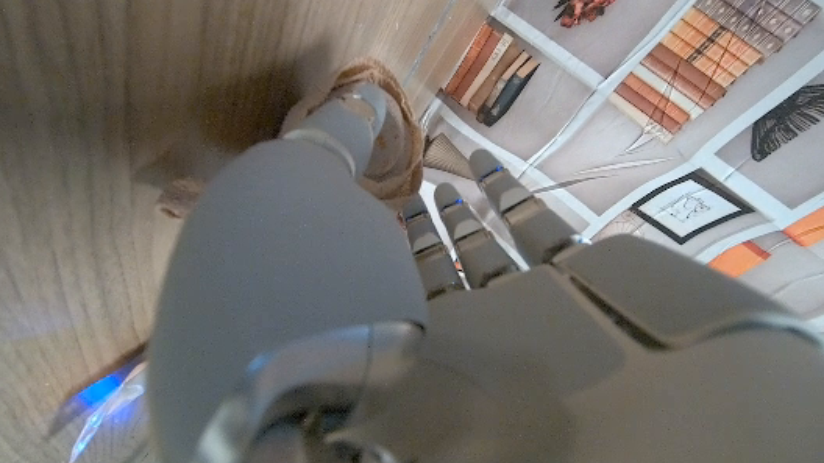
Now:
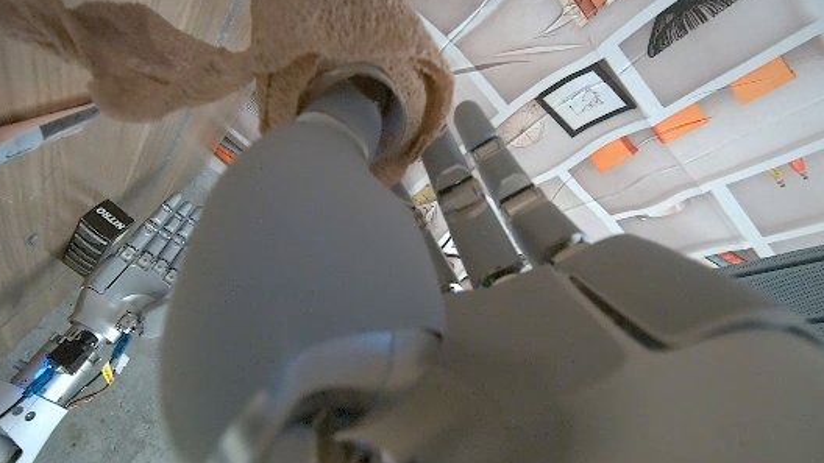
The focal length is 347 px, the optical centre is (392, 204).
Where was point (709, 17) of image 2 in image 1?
[820, 118]
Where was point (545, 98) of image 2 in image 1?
[640, 208]
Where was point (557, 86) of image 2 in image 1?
[652, 195]
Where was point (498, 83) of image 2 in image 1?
[585, 197]
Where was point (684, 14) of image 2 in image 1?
[787, 118]
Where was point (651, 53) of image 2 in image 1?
[757, 158]
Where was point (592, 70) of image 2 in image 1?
[689, 179]
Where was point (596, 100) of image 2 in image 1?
[702, 206]
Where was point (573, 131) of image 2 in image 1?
[681, 238]
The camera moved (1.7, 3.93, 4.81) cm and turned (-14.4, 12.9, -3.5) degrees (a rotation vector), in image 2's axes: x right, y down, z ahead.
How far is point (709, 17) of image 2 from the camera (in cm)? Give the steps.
Same point in image 1: (820, 118)
Lens distortion: small, but non-square pixels can throw off triangulation
Depth ≈ 45.0 cm
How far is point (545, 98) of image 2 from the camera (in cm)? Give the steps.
Same point in image 1: (640, 208)
Lens distortion: small, but non-square pixels can throw off triangulation
Depth ≈ 59.1 cm
